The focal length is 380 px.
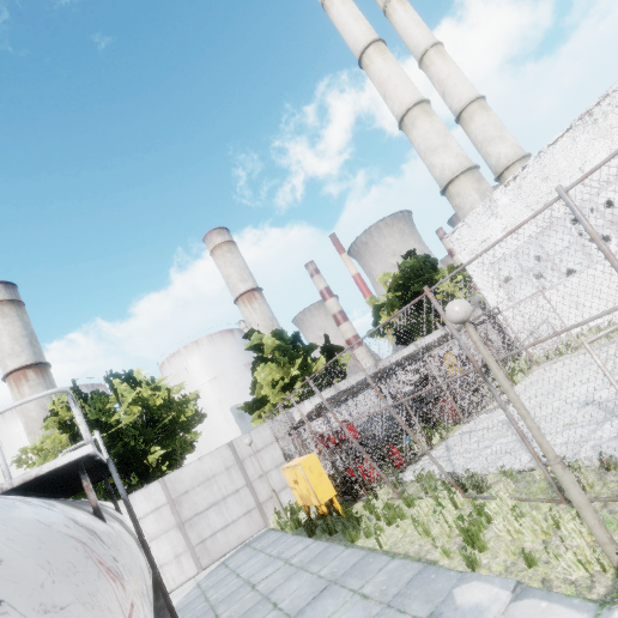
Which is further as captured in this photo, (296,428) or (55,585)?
(296,428)

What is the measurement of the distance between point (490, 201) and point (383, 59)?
1698 cm

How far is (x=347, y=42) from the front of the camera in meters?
31.0

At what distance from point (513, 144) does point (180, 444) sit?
31679 mm

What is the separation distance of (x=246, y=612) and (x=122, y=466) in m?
9.80

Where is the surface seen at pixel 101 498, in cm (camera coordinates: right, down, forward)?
(-951, 877, 1733)

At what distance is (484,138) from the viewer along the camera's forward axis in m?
31.1

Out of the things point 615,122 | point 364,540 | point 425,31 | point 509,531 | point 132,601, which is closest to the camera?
point 132,601

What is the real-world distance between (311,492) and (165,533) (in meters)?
7.06

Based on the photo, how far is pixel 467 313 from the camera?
15.1 ft

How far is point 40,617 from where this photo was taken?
1.39m

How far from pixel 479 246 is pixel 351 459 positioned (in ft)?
44.5

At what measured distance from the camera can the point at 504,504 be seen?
20.5 ft

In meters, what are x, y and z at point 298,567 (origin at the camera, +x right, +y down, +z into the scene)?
(-0.25, 6.41, 9.15)

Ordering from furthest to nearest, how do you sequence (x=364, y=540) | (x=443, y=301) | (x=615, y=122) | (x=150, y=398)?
1. (x=443, y=301)
2. (x=150, y=398)
3. (x=615, y=122)
4. (x=364, y=540)

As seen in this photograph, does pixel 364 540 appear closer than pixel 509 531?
No

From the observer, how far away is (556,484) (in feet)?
19.0

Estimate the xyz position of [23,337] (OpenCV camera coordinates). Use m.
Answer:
(-41.21, 4.32, 56.18)

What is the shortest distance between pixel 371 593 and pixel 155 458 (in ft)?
46.5

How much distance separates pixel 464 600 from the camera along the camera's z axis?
4.80 metres

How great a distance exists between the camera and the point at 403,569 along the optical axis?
644 cm

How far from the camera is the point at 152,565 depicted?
17.6ft

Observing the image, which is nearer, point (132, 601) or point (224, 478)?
point (132, 601)
